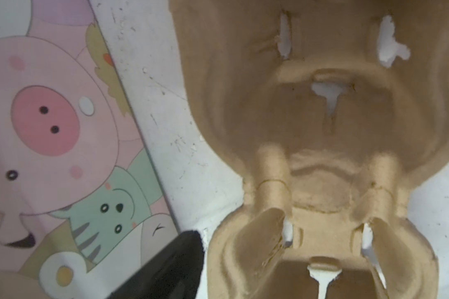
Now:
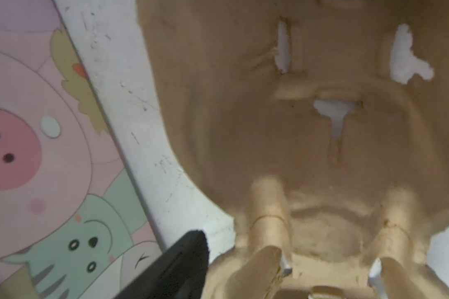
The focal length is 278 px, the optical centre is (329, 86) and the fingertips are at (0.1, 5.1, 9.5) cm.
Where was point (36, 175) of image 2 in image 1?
[75, 145]
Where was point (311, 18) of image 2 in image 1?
[308, 10]
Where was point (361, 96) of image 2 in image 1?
[352, 79]
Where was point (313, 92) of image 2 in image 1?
[310, 75]
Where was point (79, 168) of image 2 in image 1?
[108, 143]
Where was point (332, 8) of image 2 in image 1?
[326, 2]
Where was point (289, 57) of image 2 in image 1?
[289, 44]
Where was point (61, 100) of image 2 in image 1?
[95, 84]
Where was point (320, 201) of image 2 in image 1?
[316, 161]
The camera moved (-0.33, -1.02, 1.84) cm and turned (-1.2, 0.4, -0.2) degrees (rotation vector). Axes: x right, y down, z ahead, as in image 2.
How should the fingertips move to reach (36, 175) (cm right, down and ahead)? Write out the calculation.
In image 1: (75, 145)
Lens distortion: small
With the camera's turn undone = (75, 145) rotated by (1.2, -0.4, 0.2) degrees = (72, 138)
Shift in y = 138 - 175 = -37 px
Pixels from centre = 138 - 86 = 52 px
Depth = (focal length * move down - pixels from centre * move ahead) / shift = (278 * (-1.02) - 52 * 1.84) / (-37) = (-283.56 - 95.68) / (-37) = -379.24 / (-37) = 10.2 cm
Right of the camera ≈ -10.8 cm
Down from the camera ≈ 3.1 cm
Offset = (right, down, depth) - fingertips = (-10.8, 3.1, 10.2) - (0.1, 5.1, 9.5) = (-10.9, -2.0, 0.7) cm
Between the fingers? no
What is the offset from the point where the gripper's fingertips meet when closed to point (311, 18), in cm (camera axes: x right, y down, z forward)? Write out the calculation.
In image 1: (308, 10)
Lens distortion: small, but non-square pixels can throw off triangulation
Depth ≈ 10.8 cm
Right of the camera = (x - centre x) * depth / focal length = (311 - 329) * 10.8 / 278 = -0.7 cm
Down from the camera = (y - centre y) * depth / focal length = (18 - 86) * 10.8 / 278 = -2.6 cm
Offset = (right, down, depth) - fingertips = (-0.7, -2.6, 10.8) - (0.1, 5.1, 9.5) = (-0.8, -7.7, 1.3) cm
Between the fingers? no
